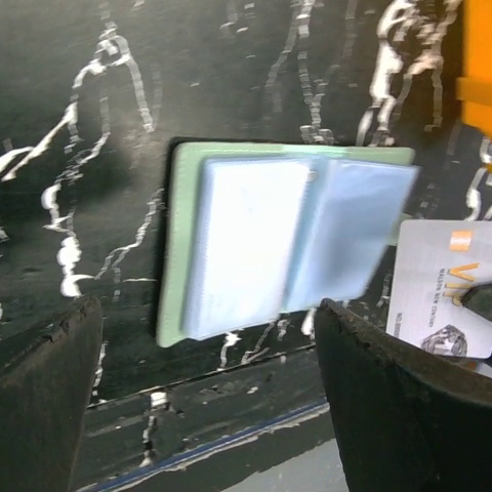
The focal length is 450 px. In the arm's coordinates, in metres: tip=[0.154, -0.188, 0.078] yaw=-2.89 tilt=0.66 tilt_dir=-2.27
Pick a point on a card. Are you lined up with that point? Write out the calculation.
Card: pixel (458, 255)
Going straight down, the gripper lands at: (131, 231)
Gap right in the picture ≈ 0.131 m
Gap up in the picture ≈ -0.014 m
Picture right, in the arm's axes = (cos(yaw), sin(yaw)) = (cos(-2.89), sin(-2.89)) = (-0.969, -0.249)
Picture up, in the arm's axes = (-sin(yaw), cos(yaw)) = (0.249, -0.969)
Move = gap right · picture right + gap up · picture up = 0.131 · (-0.969, -0.249) + (-0.014) · (0.249, -0.969) = (-0.130, -0.019) m
Target = tip + move = (0.154, -0.188) + (-0.130, -0.019) = (0.024, -0.207) m
Length of the move = √((-0.130)² + (-0.019)²) = 0.131 m
Lined up (within 0.02 m)? 0.131 ≥ 0.02, so no
